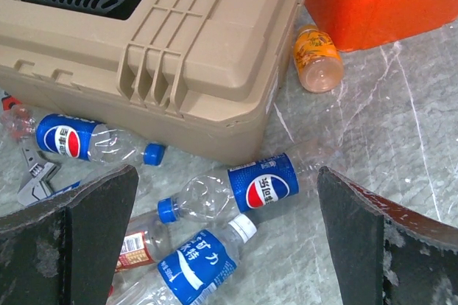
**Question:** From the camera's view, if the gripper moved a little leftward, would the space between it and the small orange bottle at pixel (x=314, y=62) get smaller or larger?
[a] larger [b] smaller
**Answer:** [a] larger

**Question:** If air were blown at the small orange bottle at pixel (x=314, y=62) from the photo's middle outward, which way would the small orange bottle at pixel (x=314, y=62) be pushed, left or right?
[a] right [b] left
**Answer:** [a] right

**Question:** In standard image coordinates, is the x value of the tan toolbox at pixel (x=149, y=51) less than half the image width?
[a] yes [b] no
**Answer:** [a] yes

